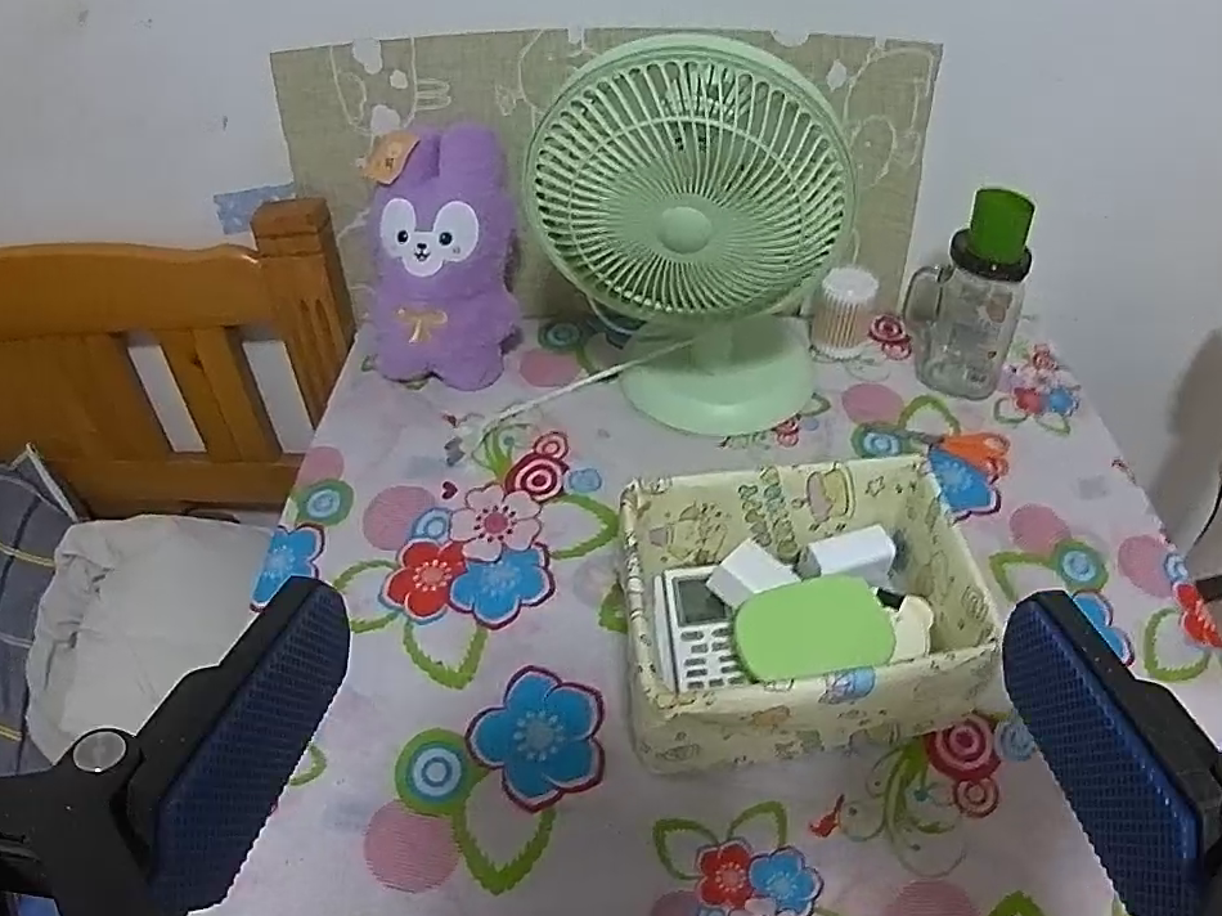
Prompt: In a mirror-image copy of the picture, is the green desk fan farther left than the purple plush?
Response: yes

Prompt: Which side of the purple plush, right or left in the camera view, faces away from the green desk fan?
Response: left

